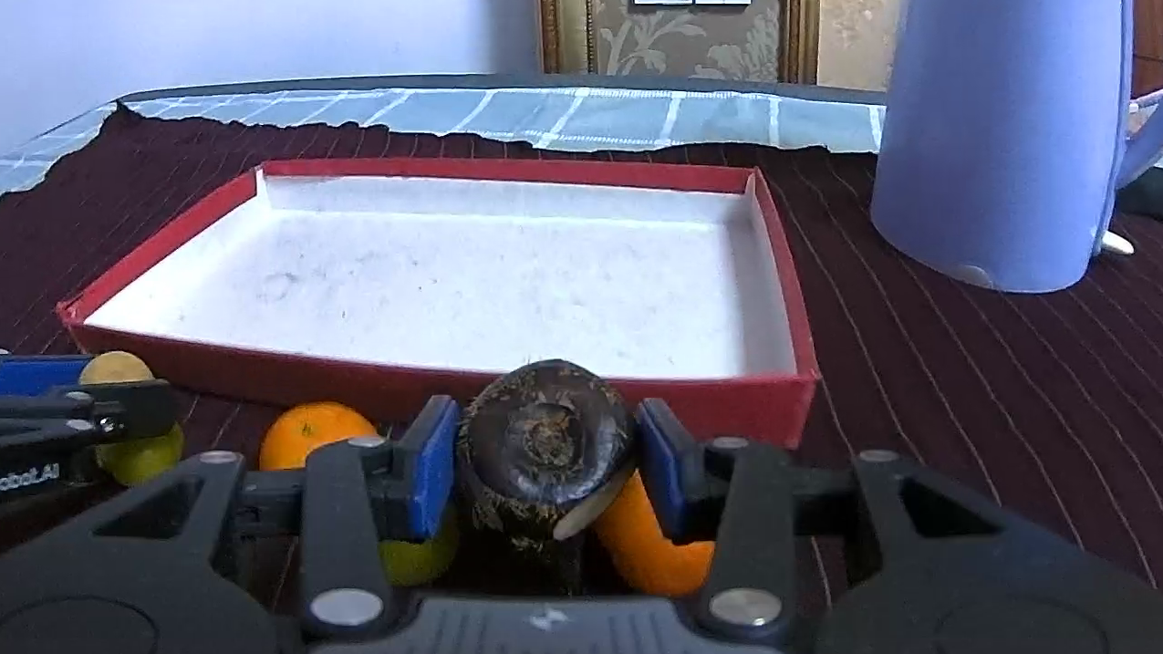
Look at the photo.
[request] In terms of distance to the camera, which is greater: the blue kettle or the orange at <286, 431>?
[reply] the blue kettle
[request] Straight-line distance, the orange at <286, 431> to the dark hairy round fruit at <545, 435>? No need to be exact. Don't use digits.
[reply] five inches
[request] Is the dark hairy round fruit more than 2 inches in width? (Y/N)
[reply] N
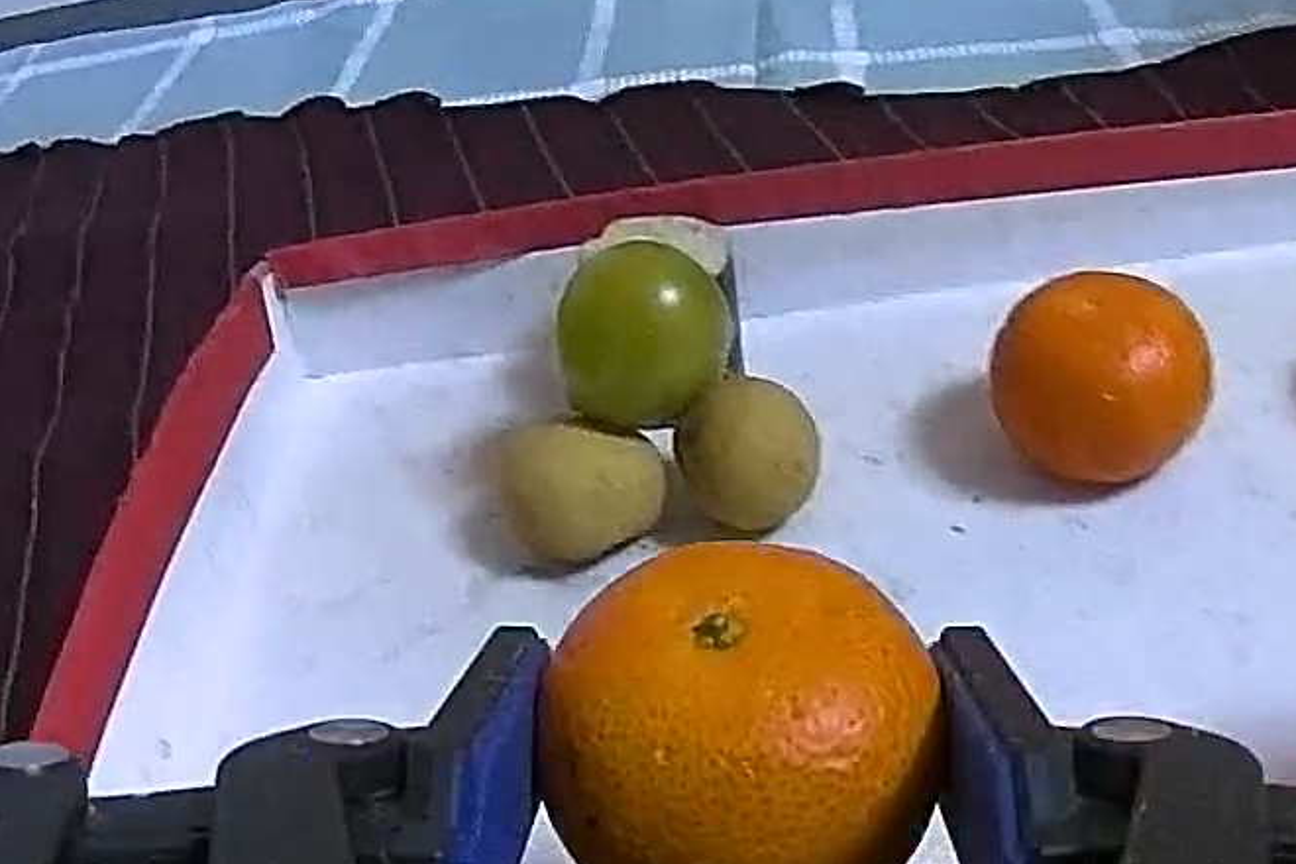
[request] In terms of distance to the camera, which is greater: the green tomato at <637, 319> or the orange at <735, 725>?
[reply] the green tomato
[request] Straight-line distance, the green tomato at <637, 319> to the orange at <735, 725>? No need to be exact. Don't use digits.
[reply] six inches
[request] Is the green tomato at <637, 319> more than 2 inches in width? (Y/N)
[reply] N
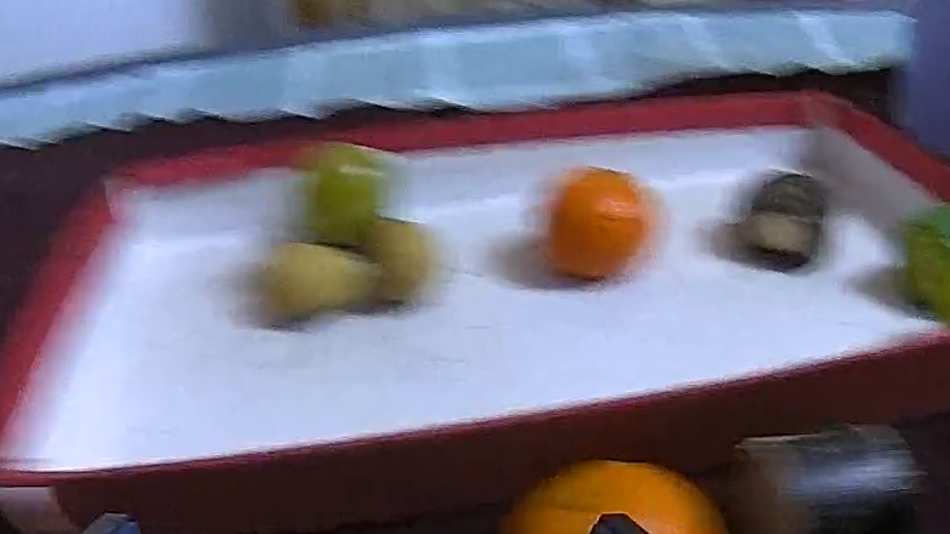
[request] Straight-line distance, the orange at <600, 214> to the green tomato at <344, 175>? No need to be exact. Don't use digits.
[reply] three inches
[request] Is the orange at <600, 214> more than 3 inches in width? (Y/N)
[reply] N
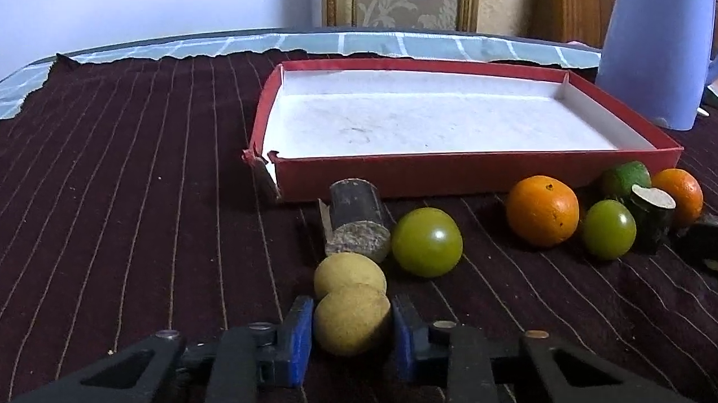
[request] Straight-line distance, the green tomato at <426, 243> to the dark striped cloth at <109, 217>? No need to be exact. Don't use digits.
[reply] eight inches
